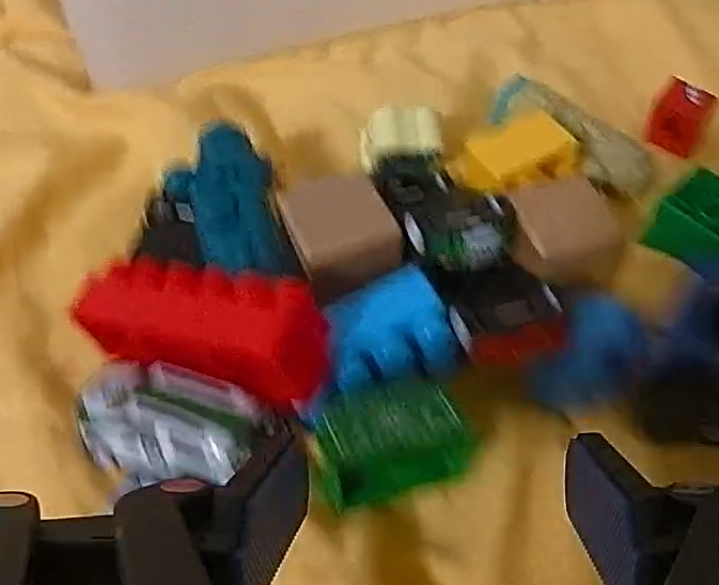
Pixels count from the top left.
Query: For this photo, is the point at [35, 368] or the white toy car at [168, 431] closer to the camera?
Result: white toy car at [168, 431]
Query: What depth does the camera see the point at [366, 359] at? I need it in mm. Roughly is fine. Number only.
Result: 210
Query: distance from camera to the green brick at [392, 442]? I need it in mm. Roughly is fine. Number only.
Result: 192
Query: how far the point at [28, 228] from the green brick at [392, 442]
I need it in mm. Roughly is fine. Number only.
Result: 152
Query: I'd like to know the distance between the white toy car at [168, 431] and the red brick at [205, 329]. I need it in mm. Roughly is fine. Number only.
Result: 28
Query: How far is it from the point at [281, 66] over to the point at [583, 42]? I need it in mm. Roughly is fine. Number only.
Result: 132
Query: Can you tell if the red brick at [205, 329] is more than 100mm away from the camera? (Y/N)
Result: Y
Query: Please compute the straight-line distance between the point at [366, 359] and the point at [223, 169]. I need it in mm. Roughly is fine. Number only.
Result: 76
